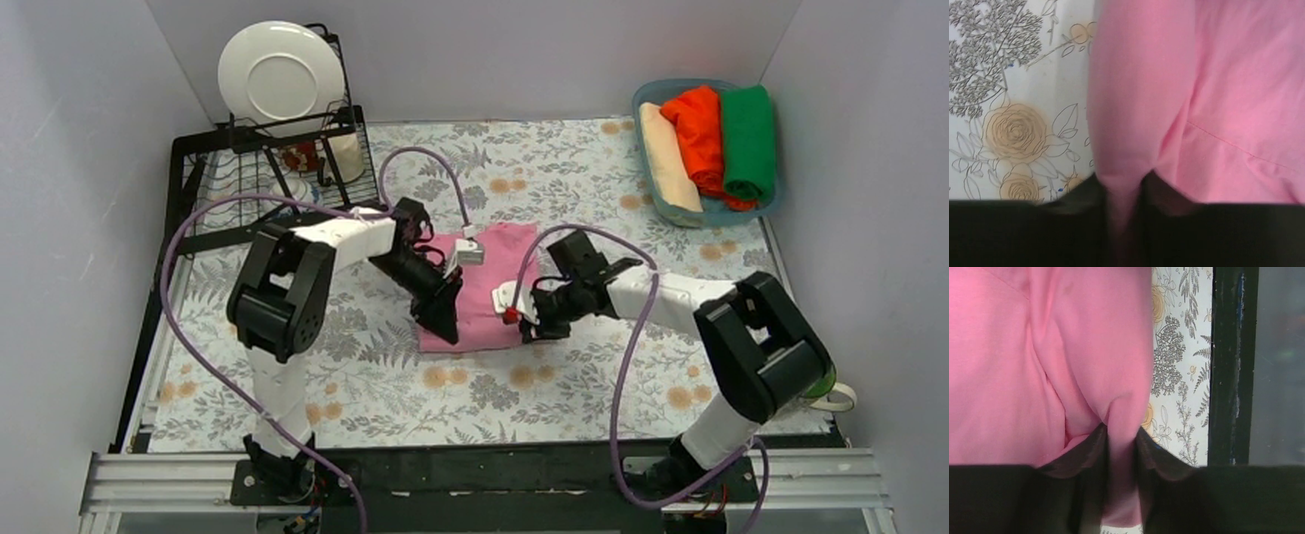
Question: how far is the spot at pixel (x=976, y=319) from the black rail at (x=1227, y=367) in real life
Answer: ~11.4 inches

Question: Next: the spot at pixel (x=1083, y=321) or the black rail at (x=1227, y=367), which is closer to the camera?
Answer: The spot at pixel (x=1083, y=321)

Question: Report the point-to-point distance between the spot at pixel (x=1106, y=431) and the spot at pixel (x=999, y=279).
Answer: ~4.1 inches

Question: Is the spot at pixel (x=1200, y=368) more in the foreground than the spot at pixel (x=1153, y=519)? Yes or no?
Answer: No

